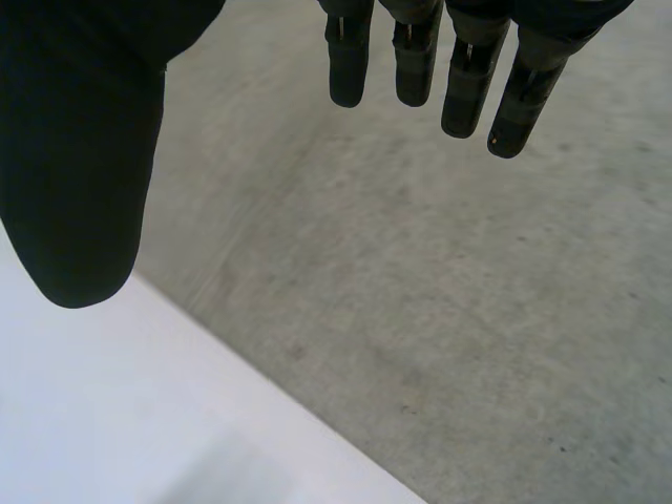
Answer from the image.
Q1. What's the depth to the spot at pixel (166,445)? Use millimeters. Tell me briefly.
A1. It's 455 mm away.

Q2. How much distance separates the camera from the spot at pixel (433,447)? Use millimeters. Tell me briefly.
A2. Its depth is about 683 mm.

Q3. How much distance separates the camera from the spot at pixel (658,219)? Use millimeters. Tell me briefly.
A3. It's roughly 600 mm from the lens.

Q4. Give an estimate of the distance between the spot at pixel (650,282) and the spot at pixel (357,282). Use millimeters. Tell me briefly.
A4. 438 mm or so.

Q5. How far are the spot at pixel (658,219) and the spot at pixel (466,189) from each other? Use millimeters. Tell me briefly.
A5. approx 276 mm

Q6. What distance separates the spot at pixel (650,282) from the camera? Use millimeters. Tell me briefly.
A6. Around 606 mm.

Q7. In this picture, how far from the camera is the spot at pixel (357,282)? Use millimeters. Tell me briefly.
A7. I'd say 697 mm.

